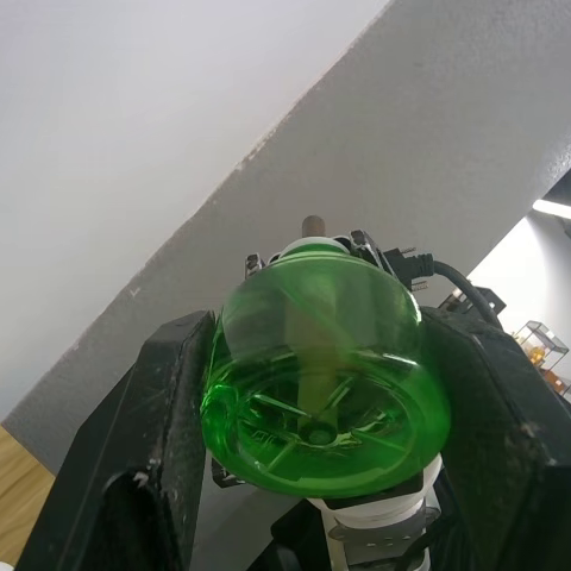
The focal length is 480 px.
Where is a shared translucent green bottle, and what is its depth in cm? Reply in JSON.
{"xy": [324, 405], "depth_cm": 8.3}
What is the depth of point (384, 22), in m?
0.675
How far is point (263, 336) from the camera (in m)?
0.086
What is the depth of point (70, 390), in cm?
68.3
